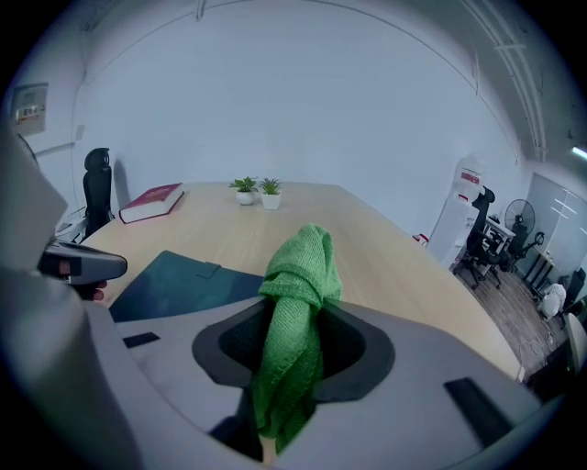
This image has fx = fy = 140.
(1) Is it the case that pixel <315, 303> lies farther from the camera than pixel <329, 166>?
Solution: nope
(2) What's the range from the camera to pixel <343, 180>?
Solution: 86.6 cm
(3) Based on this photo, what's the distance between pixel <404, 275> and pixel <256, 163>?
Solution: 88.0 cm
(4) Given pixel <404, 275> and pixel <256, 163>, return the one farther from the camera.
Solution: pixel <256, 163>
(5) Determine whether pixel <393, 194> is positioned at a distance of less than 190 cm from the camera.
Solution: yep
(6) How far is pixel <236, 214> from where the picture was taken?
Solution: 36.8 cm
